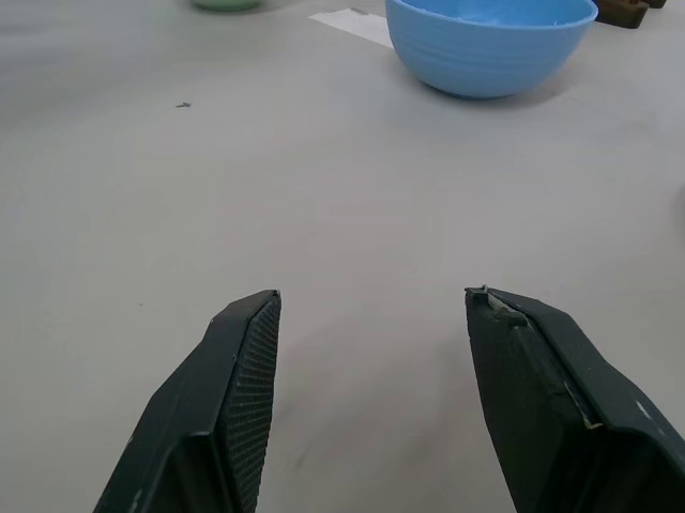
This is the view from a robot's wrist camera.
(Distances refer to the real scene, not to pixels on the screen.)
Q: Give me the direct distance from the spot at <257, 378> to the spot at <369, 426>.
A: 3.2 centimeters.
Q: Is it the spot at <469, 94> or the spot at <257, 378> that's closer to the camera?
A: The spot at <257, 378>.
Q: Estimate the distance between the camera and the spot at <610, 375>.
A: 6.2 centimeters.
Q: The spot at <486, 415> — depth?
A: 8.7 centimeters.
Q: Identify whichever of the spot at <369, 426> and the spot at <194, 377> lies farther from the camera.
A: The spot at <369, 426>.
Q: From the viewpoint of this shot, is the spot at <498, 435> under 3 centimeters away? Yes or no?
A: No.
